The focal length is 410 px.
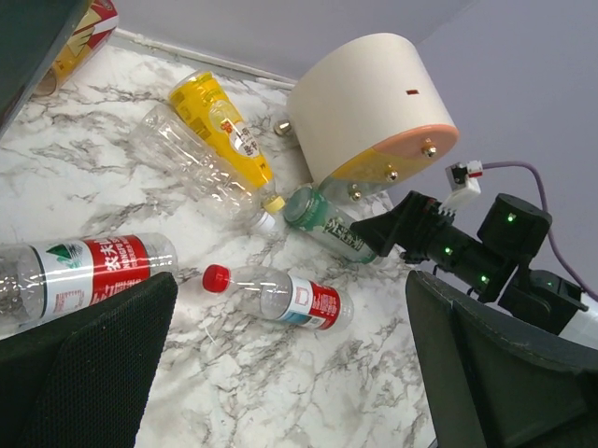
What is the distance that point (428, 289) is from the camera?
124 millimetres

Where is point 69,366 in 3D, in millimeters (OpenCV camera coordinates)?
(-48, 30, 86)

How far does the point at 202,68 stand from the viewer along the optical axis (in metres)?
0.66

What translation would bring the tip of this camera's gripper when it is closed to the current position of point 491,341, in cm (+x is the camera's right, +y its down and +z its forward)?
(4.3, 0.4, -6.7)

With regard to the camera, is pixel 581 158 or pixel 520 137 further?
pixel 520 137

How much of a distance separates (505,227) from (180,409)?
1.351ft

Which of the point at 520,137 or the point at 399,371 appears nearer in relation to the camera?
the point at 399,371

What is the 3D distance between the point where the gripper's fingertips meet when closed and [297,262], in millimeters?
482

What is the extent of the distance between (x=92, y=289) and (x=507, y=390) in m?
0.35

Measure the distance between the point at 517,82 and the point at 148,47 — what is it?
2.228ft

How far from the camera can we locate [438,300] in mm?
114

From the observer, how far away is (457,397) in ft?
0.33

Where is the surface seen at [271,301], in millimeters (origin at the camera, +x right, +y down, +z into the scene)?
(-35, 98, 516)

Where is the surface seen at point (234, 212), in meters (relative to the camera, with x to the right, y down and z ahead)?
(-0.092, -0.017, 0.580)

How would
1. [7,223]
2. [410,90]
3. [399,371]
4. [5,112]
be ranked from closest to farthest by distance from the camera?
[5,112] → [7,223] → [410,90] → [399,371]

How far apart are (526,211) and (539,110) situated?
0.43 meters

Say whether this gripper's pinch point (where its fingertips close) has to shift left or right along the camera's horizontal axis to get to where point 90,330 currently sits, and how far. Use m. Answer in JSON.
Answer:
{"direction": "left", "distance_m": 0.045}

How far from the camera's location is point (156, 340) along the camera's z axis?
133 millimetres

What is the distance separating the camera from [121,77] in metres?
0.54

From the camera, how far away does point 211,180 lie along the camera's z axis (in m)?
0.57

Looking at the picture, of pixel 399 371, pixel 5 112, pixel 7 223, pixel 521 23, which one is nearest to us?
pixel 5 112

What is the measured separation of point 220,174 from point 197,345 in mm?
242

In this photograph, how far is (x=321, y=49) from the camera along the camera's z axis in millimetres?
784

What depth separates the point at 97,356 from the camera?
3.82 inches

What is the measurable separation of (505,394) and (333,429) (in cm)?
53.2

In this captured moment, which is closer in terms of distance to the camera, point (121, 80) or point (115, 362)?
point (115, 362)

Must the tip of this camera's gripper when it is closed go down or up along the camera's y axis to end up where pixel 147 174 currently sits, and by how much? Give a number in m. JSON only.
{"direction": "up", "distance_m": 0.082}
